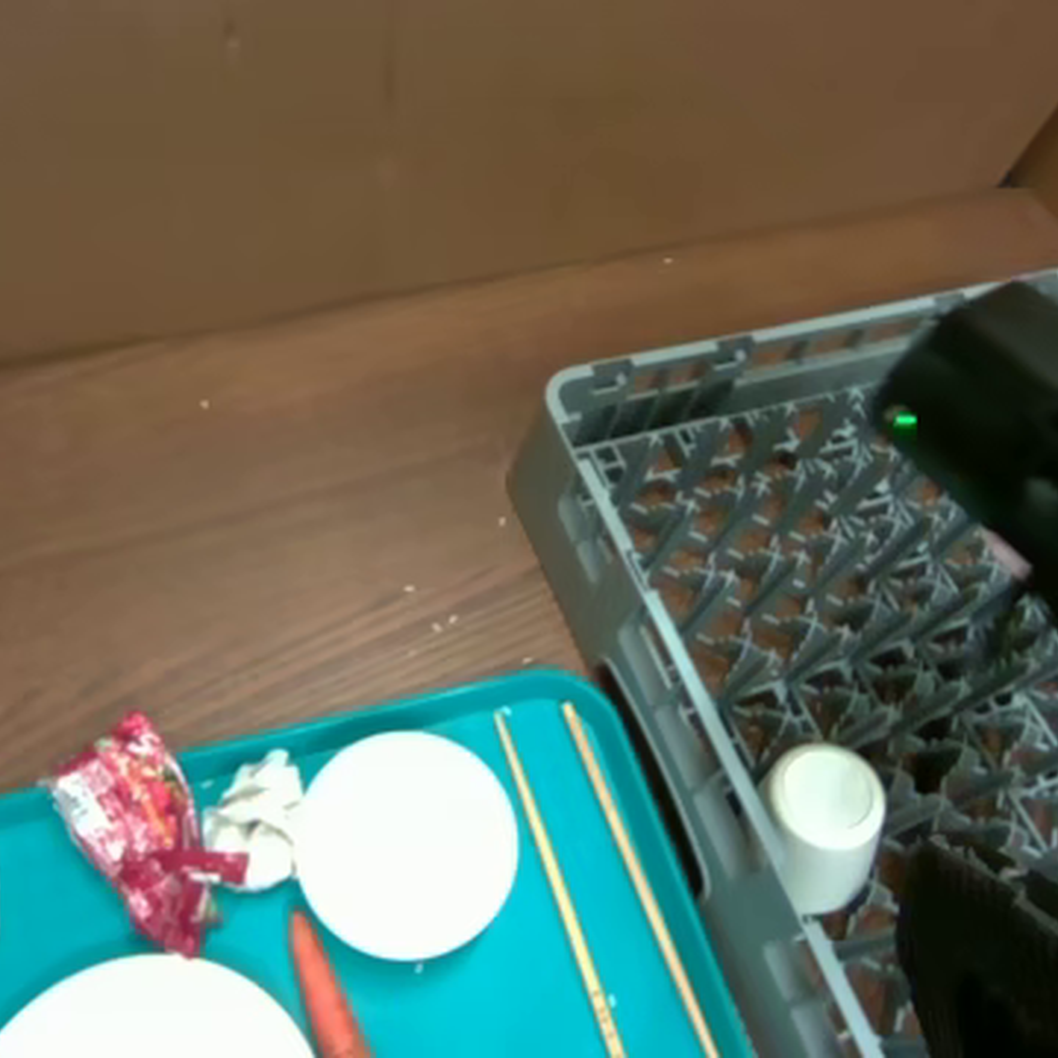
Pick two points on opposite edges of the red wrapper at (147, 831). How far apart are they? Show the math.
Real size ≈ 11.4 cm
Edges: (90, 751), (210, 918)
Size in the image = √((210 − 90)² + (918 − 751)²) = 206 px
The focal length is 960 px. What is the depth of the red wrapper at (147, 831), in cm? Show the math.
Depth = focal length × real size ÷ size in the image = 960 × 11.4 ÷ 206 = 53.1 cm
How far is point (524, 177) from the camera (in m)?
0.72
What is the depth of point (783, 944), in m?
0.49
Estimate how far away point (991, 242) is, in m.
0.91
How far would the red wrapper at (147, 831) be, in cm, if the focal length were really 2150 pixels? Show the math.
Depth = focal length × real size ÷ size in the image = 2150 × 11.4 ÷ 206 = 119.0 cm
